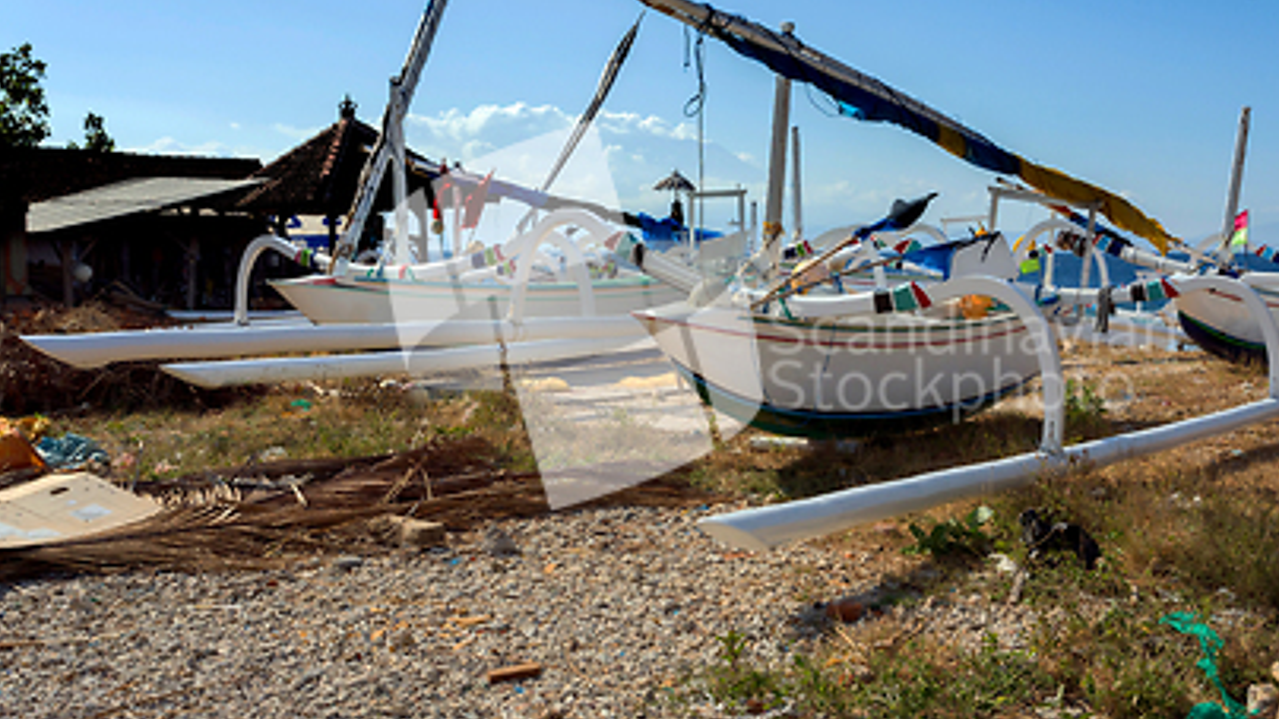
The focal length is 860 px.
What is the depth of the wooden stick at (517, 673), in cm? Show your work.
Opposite edges: (486, 678), (542, 668)
Actual span ≈ 25.6 cm
Apparent span = sqrt((542 - 486)^2 + (678 - 668)^2) = 57 px
Depth = focal length * actual span / apparent span = 860 * 25.6 / 57 = 386.2 cm
